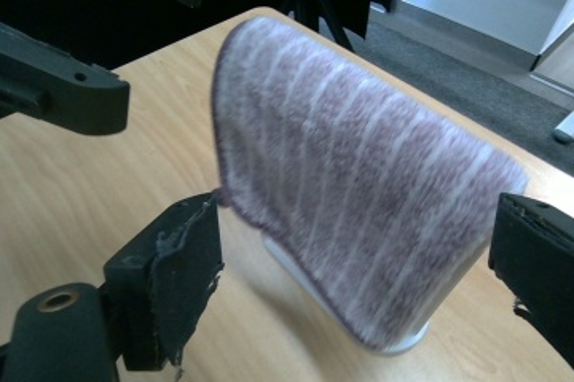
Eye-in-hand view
Determine whether the towel is wider than 300 millimeters. Format: JSON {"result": false}
Along the viewing direction, how far away is the towel? Answer in millimeters. No need to be exact. Format: JSON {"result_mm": 142}
